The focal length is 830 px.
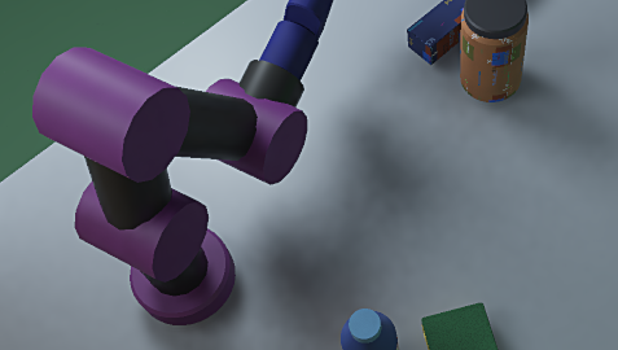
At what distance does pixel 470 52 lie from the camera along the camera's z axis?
961 mm

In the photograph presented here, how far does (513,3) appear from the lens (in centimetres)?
92.7

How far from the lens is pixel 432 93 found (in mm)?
1054

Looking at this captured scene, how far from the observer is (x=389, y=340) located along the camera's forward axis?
79.9cm

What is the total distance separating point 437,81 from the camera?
41.82 inches

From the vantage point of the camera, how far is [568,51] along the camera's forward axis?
3.459 ft

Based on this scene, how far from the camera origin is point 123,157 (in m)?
0.690

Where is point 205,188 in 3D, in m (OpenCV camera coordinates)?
(-0.126, 0.017, 1.037)

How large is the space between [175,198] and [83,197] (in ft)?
0.289

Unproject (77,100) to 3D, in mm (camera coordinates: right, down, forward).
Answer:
(-186, -60, 698)

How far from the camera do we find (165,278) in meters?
0.831

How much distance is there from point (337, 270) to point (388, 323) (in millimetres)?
160

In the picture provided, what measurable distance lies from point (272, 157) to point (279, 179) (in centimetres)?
4.4
